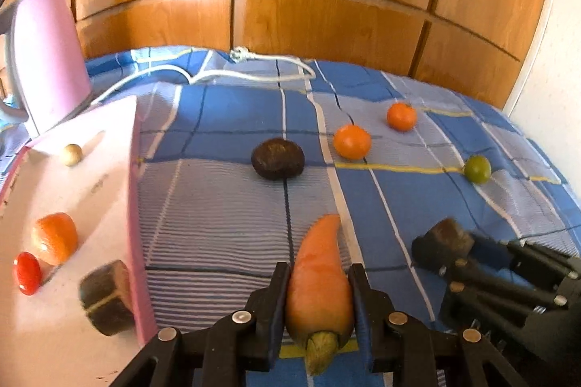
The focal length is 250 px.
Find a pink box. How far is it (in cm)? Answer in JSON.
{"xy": [133, 206], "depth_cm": 13.3}
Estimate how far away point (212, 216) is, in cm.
16.3
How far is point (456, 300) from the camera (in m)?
0.087
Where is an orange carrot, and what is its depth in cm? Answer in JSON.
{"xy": [320, 278], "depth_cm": 10.5}
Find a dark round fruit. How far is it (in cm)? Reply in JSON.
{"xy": [277, 158], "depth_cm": 19.0}
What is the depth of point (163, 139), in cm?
21.2
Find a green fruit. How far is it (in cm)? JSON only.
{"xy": [477, 168], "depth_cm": 23.5}
